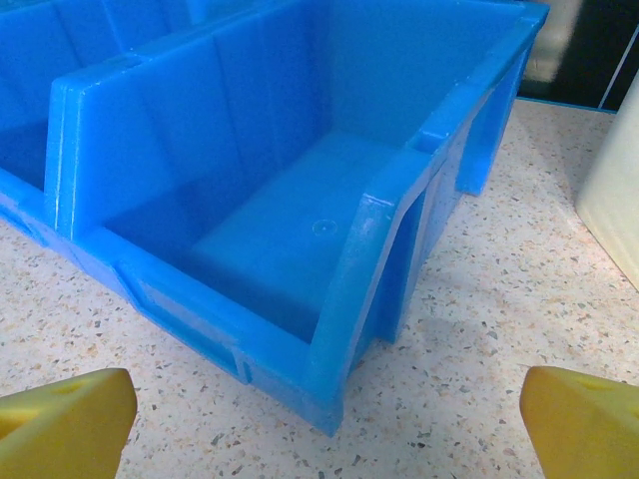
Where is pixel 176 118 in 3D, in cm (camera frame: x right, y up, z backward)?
(-7.5, 6.5, -20.1)

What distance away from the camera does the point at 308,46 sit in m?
0.27

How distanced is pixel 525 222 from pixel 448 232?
2.09 inches

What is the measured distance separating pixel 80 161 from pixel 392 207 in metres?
0.14

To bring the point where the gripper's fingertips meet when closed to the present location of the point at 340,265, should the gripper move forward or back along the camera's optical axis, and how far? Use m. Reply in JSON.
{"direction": "forward", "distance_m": 0.019}

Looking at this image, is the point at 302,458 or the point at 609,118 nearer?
the point at 302,458

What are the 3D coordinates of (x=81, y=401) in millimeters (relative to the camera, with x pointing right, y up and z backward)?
(-46, -31, -75)

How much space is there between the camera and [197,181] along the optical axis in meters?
0.23

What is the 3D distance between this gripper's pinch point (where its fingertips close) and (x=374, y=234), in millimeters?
41

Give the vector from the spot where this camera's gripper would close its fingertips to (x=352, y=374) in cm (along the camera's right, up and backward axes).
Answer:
(1.4, -2.8, -9.4)

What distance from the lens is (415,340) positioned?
0.20m

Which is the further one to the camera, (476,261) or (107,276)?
(476,261)

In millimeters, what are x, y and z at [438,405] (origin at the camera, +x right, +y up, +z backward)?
(53, -73, -175)

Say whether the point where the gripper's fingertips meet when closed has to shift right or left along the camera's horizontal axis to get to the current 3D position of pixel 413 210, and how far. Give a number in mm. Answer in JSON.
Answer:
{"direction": "right", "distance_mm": 30}

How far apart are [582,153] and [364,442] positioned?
0.29 meters

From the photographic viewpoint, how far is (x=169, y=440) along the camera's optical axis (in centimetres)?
16.9

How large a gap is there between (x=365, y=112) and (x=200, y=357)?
22.2 centimetres

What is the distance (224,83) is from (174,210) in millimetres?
77

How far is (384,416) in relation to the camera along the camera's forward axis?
0.565ft

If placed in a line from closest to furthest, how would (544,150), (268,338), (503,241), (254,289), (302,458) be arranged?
(268,338) < (302,458) < (254,289) < (503,241) < (544,150)

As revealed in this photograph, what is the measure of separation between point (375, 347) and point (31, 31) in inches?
11.79

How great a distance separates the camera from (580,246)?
239 millimetres

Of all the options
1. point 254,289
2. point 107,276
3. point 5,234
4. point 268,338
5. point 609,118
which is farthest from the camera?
point 609,118

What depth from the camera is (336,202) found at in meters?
0.27

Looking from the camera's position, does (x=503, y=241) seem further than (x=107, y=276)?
Yes

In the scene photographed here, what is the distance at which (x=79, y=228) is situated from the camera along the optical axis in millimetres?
178

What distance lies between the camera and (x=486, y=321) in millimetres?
204
